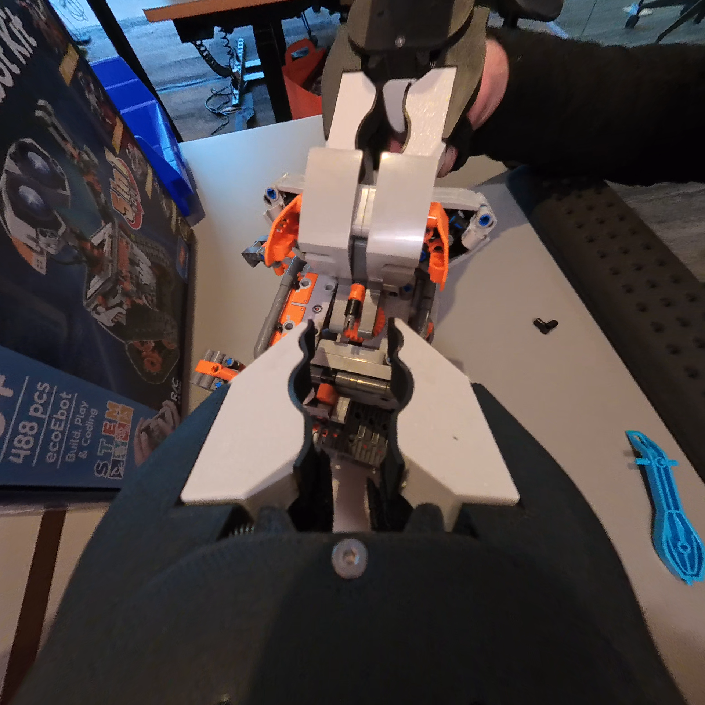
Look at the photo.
Which one is more distant from the lens: the spot at pixel (96, 210) or the black pin at (545, 325)? black pin at (545, 325)
Which one is more distant from the lens: the tall blue kit box at (76, 267) or the spot at pixel (279, 109)? spot at pixel (279, 109)
Which one is more distant from the lens: the pale table at (515, 400) or the spot at pixel (426, 527)? pale table at (515, 400)
